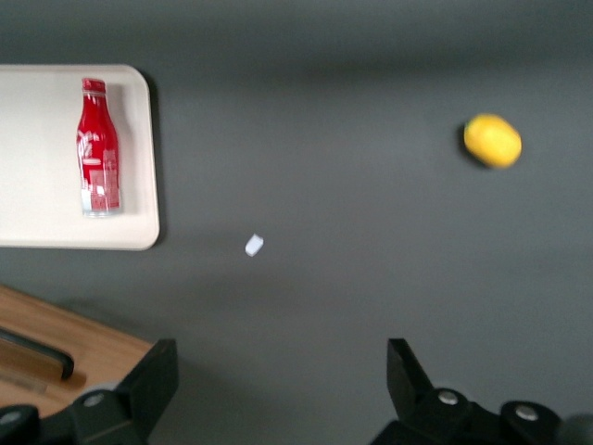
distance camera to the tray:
538mm.
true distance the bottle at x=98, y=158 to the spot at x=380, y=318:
483mm.
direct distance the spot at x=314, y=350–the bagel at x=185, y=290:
Not found.
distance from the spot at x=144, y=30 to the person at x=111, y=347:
Person not found.
